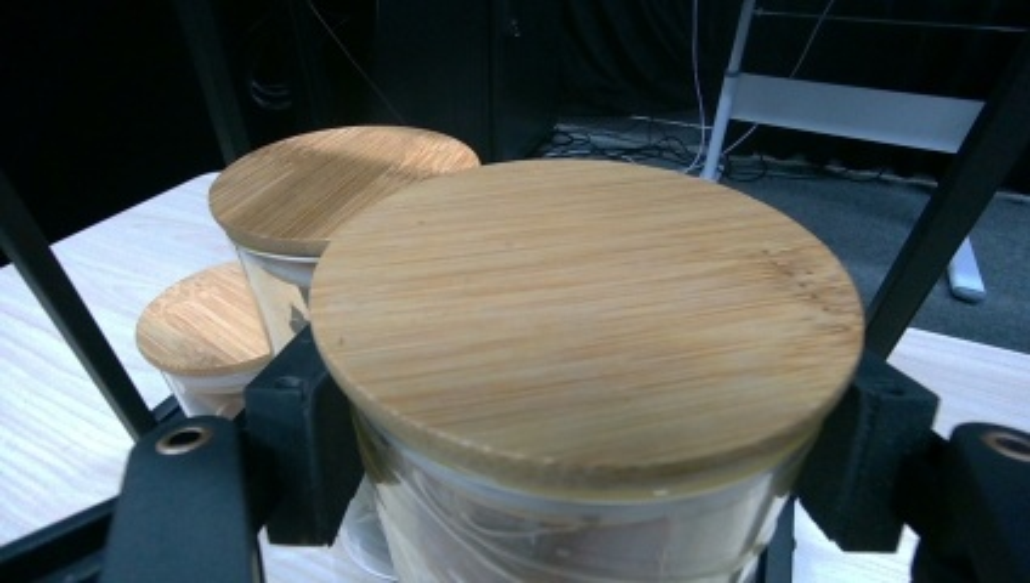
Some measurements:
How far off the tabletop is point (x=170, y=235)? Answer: Around 0.0 cm.
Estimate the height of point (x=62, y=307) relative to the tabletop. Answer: Around 9.9 cm.
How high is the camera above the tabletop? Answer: Around 22.9 cm.
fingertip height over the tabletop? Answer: Around 15.5 cm.
